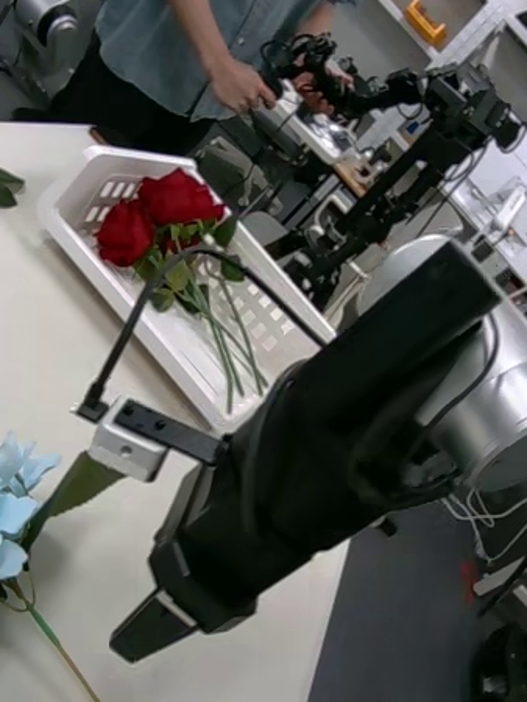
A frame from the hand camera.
The spot at 442,16 is further than the spot at 258,100 by how much? Report lengths in cm.
about 391.8 centimetres
The spot at 189,367 — depth? Report lengths in cm.
about 69.0 centimetres
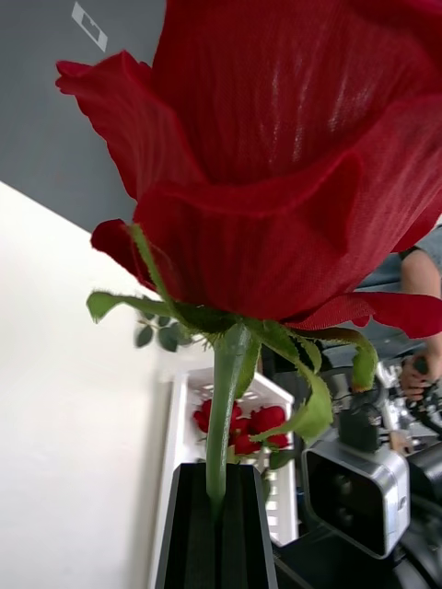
The spot at 106,47 is further than the spot at 34,419 by how much? Report lengths in cm.
about 159.9 centimetres
The spot at 138,586 — depth? Report lengths in cm.
about 47.6 centimetres
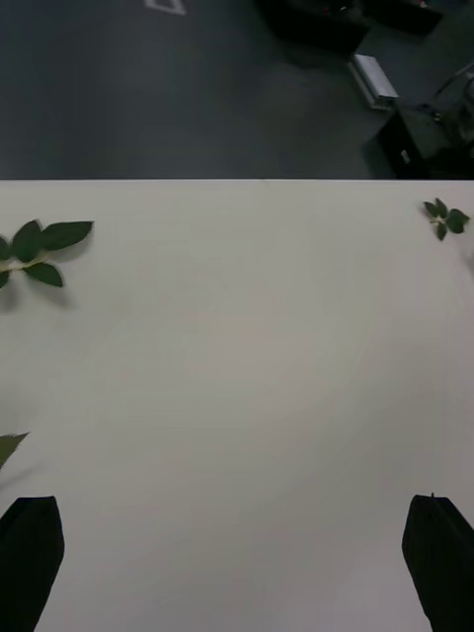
The spot at 368,602 — depth? Report lengths in cm.
about 42.9 centimetres
